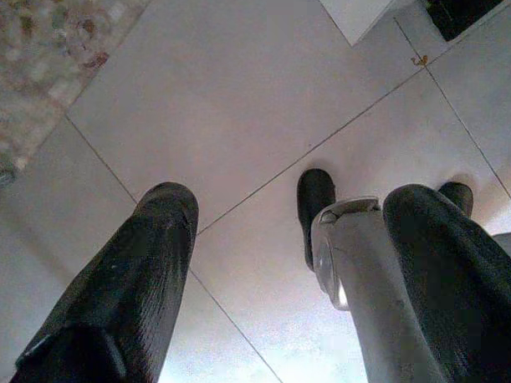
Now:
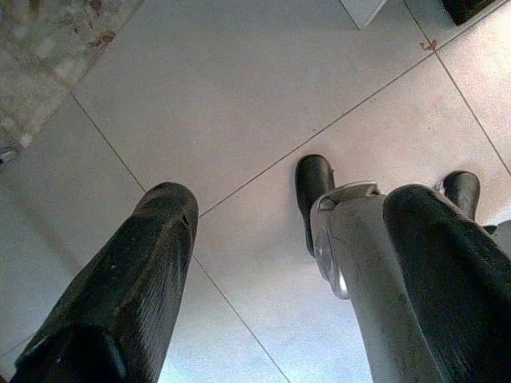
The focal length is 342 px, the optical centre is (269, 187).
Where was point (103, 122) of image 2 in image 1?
[98, 141]
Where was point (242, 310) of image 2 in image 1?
[242, 325]
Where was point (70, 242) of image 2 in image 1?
[68, 262]
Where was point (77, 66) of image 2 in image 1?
[71, 87]
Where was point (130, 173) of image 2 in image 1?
[127, 191]
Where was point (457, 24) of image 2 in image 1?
[447, 40]
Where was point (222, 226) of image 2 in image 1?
[220, 242]
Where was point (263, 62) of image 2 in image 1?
[257, 79]
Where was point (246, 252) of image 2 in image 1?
[245, 267]
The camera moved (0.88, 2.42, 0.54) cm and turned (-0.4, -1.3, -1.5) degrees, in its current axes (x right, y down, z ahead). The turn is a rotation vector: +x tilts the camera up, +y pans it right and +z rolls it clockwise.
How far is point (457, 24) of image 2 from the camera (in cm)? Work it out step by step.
Match in image 1: (447, 40)
Lens distortion: small
With the camera's turn undone = (447, 40) rotated by (0.4, 1.3, 1.5) degrees = (461, 40)
Parallax in y = 40 - 24 = 16 px
Pixels from centre = 40 - 187 = -147 px
Depth = (focal length * move down - pixels from centre * move ahead) / parallax = (342 * 2.42 - (-147) * 0.54) / 16 = (827.64 - (-79.38)) / 16 = 907.02 / 16 = 56.7 cm
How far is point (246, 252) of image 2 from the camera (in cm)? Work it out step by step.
Match in image 1: (245, 267)
Lens distortion: small
With the camera's turn undone = (245, 267) rotated by (0.4, 1.3, 1.5) degrees = (251, 264)
Parallax in y = 264 - 252 = 12 px
Pixels from centre = 264 - 187 = 77 px
Depth = (focal length * move down - pixels from centre * move ahead) / parallax = (342 * 2.42 - 77 * 0.54) / 12 = (827.64 - 41.58) / 12 = 786.06 / 12 = 65.5 cm
